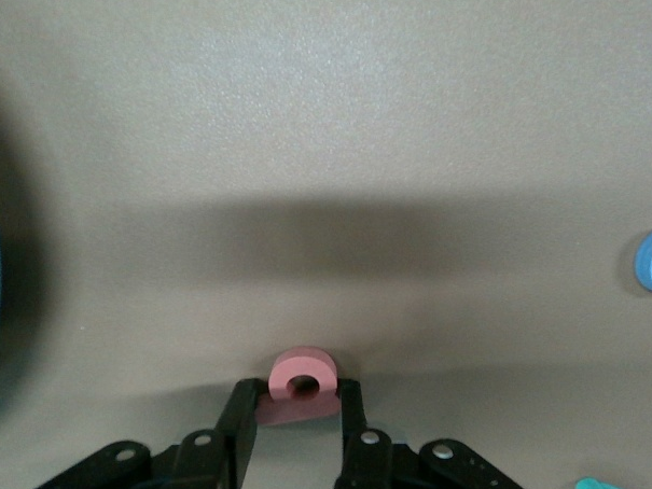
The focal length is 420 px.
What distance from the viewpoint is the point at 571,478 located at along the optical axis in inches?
6.35

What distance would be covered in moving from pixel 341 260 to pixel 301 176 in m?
0.032

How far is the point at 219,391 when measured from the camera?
0.156m

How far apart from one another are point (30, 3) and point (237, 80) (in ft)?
0.225

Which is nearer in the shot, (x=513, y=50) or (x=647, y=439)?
(x=513, y=50)

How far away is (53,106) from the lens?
13.6 cm

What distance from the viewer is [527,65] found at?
0.133m

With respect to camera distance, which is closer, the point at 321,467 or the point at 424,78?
the point at 424,78

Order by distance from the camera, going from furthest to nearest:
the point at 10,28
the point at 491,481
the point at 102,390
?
the point at 102,390, the point at 10,28, the point at 491,481

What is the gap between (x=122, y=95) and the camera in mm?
136

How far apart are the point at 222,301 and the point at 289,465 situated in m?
0.071

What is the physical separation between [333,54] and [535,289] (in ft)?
0.347

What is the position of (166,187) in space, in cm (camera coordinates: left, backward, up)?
(5.4, -14.2, 1.9)

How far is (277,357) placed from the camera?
151mm

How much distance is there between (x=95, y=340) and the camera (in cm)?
15.1

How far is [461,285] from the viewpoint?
0.147 metres

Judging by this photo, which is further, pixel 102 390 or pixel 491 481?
pixel 102 390

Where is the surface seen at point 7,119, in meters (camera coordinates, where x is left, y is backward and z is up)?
(0.106, -0.137, 0.042)

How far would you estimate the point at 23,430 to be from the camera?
0.518 feet

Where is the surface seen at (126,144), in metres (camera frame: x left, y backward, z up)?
(0.067, -0.139, 0.033)

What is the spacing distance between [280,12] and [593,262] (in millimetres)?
134

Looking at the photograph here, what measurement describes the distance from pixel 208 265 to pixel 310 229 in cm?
3.8

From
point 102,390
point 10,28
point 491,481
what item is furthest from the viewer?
point 102,390
